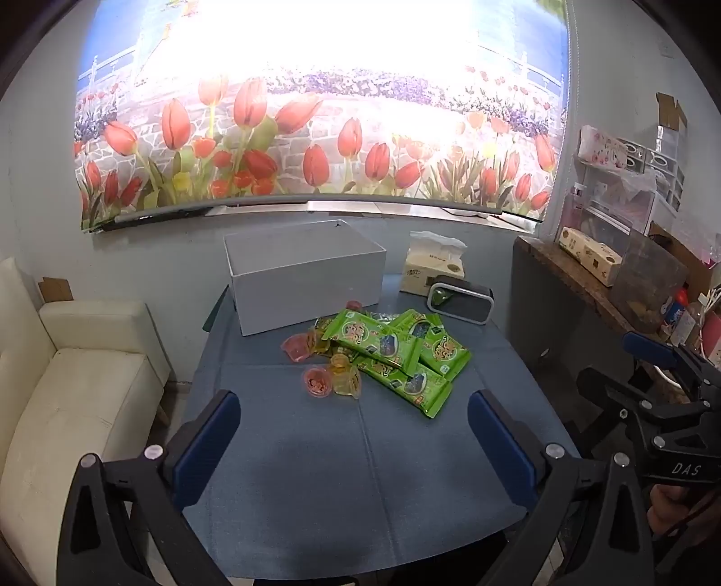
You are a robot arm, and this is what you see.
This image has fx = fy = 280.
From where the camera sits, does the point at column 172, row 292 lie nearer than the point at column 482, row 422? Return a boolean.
false
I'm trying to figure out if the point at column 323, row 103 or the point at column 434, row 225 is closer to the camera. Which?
the point at column 323, row 103
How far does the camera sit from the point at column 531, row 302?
approximately 0.969 m
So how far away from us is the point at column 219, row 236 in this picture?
approximately 0.667 m
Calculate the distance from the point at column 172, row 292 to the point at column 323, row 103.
approximately 0.688 m
